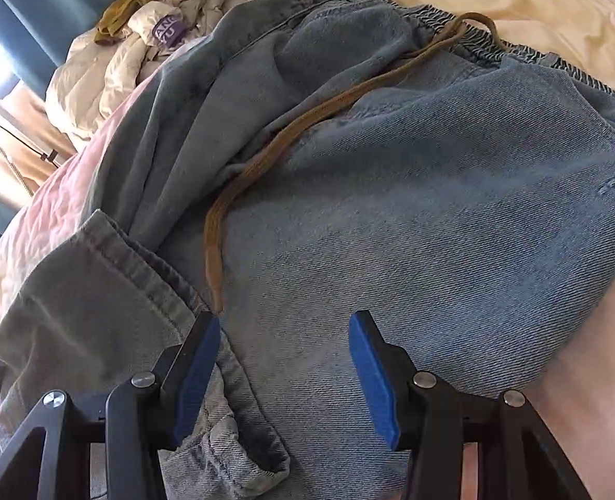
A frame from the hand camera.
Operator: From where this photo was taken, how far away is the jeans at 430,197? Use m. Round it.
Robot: 0.16 meters
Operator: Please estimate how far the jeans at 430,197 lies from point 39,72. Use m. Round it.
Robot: 1.49 meters
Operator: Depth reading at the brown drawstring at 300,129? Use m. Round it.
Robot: 0.20 meters
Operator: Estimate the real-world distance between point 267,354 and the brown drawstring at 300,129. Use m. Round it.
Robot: 0.14 meters
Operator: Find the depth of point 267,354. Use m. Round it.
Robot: 0.16 meters
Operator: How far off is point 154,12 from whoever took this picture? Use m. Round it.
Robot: 0.61 meters
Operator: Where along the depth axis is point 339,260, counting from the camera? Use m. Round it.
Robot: 0.17 meters
